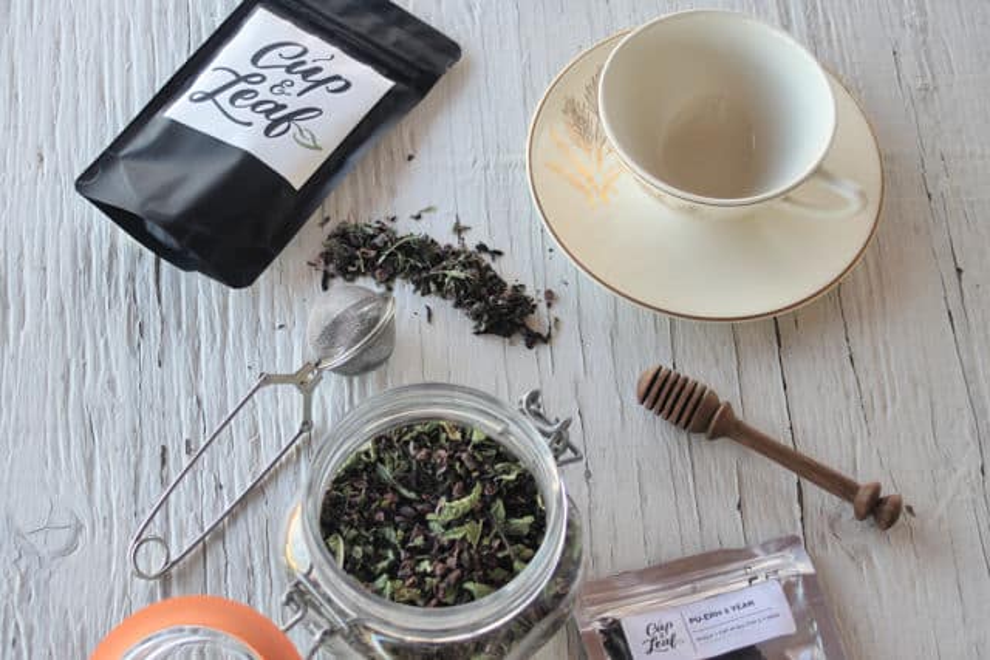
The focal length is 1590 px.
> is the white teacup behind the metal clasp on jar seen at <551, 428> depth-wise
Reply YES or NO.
YES
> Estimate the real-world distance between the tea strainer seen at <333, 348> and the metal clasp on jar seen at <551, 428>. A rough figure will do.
Around 10 centimeters
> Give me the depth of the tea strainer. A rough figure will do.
Around 64 centimeters
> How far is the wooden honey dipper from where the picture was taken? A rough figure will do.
Around 64 centimeters
